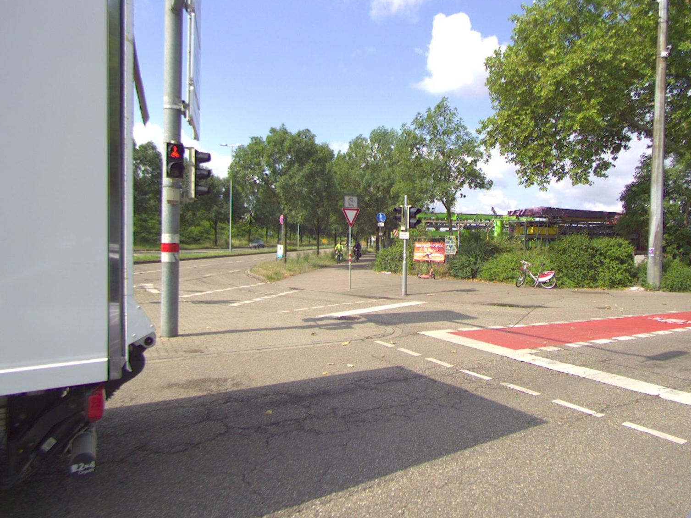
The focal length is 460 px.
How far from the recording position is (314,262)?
34.4 metres

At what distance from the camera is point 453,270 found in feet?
72.0

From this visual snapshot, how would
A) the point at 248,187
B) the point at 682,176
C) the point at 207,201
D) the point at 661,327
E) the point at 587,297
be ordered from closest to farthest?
1. the point at 661,327
2. the point at 587,297
3. the point at 682,176
4. the point at 248,187
5. the point at 207,201

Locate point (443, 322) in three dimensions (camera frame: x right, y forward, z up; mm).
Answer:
(2184, 10112, -1359)

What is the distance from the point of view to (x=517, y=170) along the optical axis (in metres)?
21.6

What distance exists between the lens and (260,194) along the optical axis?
27.5 meters

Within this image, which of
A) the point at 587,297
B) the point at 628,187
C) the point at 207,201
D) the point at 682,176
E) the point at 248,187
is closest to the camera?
the point at 587,297

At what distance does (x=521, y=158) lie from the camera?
21235 mm

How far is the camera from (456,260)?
851 inches

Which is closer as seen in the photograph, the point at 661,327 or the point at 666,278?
the point at 661,327

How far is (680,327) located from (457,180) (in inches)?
535

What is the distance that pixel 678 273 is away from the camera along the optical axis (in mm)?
17154

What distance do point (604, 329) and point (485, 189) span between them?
12907 millimetres

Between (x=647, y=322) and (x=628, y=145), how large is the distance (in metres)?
19.0

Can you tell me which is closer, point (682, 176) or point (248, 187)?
point (682, 176)

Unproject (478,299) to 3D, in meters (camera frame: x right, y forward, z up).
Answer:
(4.47, 15.08, -1.31)

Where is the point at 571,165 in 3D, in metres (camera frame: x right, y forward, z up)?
(9.99, 19.61, 3.99)

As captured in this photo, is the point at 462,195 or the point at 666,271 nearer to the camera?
the point at 666,271

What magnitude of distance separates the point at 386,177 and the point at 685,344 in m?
22.9

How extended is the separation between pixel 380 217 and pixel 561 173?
11748 millimetres

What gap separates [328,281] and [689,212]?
1610 cm

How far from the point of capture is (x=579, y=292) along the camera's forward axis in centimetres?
1665

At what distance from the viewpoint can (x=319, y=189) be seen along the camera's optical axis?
29.1m
